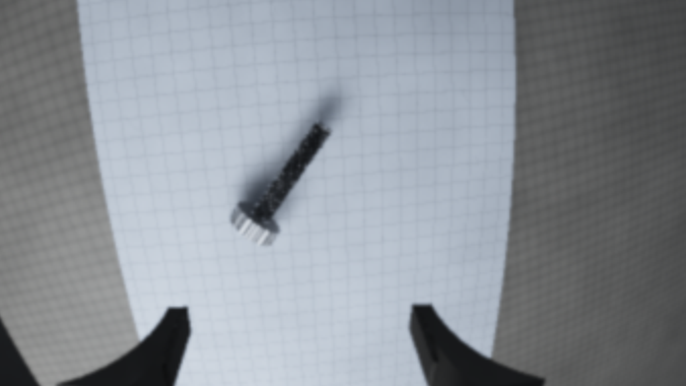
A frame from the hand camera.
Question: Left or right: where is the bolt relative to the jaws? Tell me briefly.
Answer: I'm going with left.

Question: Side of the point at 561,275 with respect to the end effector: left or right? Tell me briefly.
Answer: Hmm, right.

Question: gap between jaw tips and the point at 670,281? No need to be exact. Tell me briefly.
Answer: My estimate: 39cm.

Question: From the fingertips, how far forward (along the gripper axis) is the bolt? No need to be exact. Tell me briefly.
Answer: Approx. 12cm.

